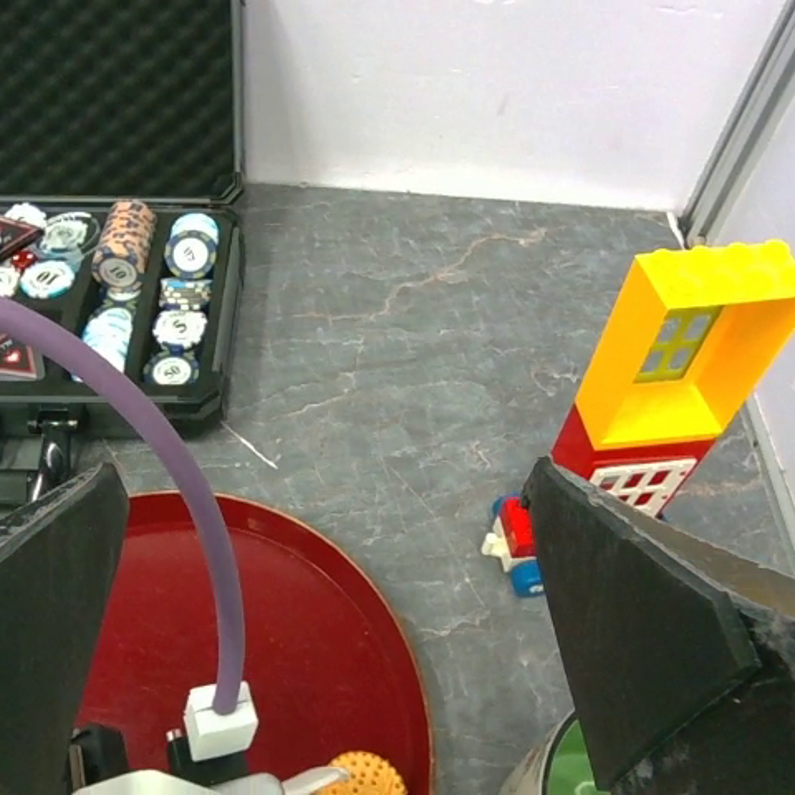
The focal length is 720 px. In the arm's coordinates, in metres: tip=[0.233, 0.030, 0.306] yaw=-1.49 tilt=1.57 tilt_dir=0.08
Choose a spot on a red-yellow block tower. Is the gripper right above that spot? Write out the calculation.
Red-yellow block tower: at (714, 305)
Going straight down, the gripper lands at: (325, 783)
Error right in the image ≈ 0.148 m
Error up in the image ≈ 0.120 m
Image right, in the arm's axes = (cos(yaw), sin(yaw)) = (cos(-1.49), sin(-1.49)) = (0.081, -0.997)
Image up, in the arm's axes = (-sin(yaw), cos(yaw)) = (0.997, 0.081)
Move = error right · image right + error up · image up = 0.148 · (0.081, -0.997) + 0.120 · (0.997, 0.081) = (0.132, -0.138) m
Goal = tip + move = (0.233, 0.030) + (0.132, -0.138) = (0.365, -0.108) m
Length of the move = √(0.132² + (-0.138)²) = 0.191 m
Lined up (within 0.02 m)? 0.191 ≥ 0.02, so no
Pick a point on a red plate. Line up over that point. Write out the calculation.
Red plate: at (333, 671)
Going straight down, the gripper lands at: (325, 783)
Error right in the image ≈ 0.004 m
Error up in the image ≈ 0.059 m
Image right, in the arm's axes = (cos(yaw), sin(yaw)) = (cos(-1.49), sin(-1.49)) = (0.081, -0.997)
Image up, in the arm's axes = (-sin(yaw), cos(yaw)) = (0.997, 0.081)
Move = error right · image right + error up · image up = 0.004 · (0.081, -0.997) + 0.059 · (0.997, 0.081) = (0.059, 0.001) m
Goal = tip + move = (0.233, 0.030) + (0.059, 0.001) = (0.292, 0.031) m
Length of the move = √(0.059² + 0.001²) = 0.059 m
Lined up before the move (within 0.02 m)? 0.059 ≥ 0.02, so no
